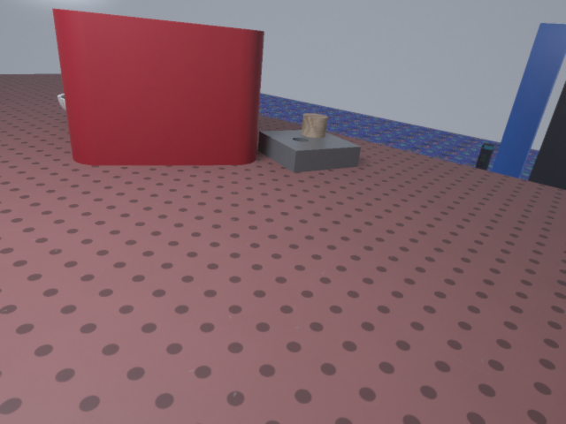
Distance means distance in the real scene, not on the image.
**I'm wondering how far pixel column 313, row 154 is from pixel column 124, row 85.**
Around 25.2 cm

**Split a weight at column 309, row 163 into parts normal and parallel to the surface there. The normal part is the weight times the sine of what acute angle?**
Around 0 deg

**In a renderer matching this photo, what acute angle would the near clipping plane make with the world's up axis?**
Around 24 deg

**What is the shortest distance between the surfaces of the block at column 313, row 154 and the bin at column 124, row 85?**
Around 1.3 cm

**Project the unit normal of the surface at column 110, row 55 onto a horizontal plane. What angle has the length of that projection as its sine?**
Around 90 deg

